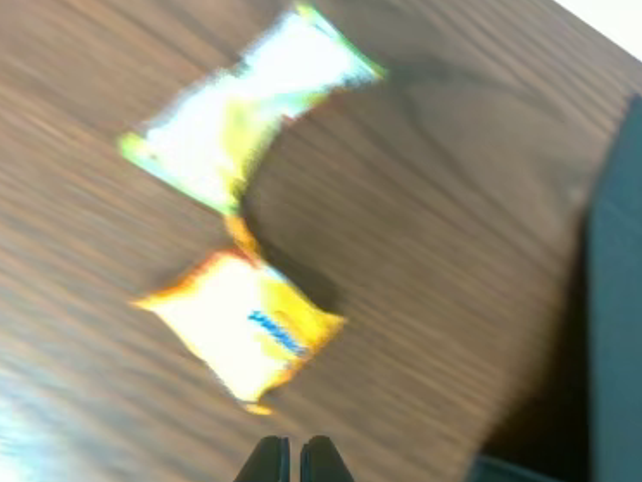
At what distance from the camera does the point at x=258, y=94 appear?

254mm

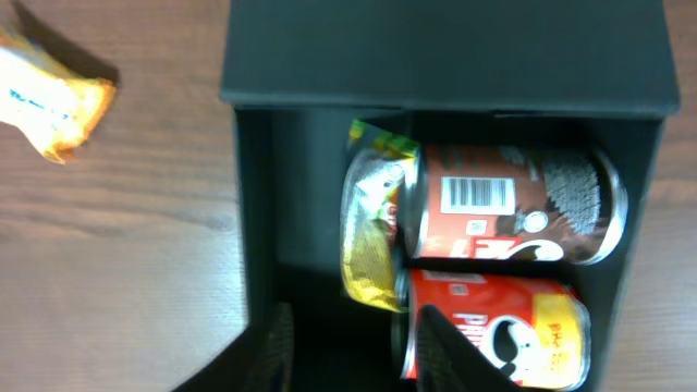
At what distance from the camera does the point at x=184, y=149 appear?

242mm

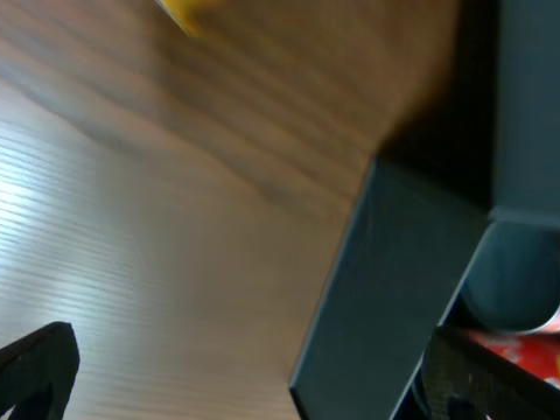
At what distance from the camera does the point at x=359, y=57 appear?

191mm

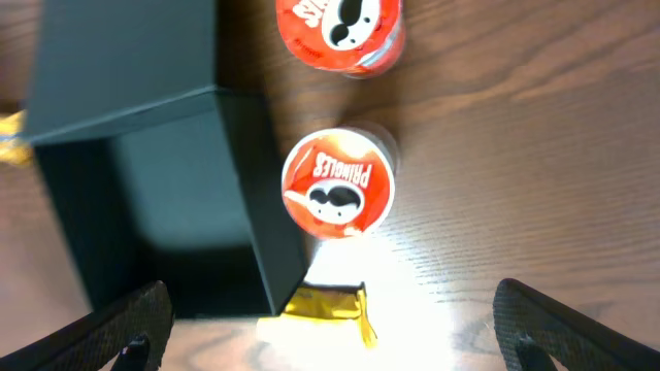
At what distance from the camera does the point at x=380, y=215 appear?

205mm

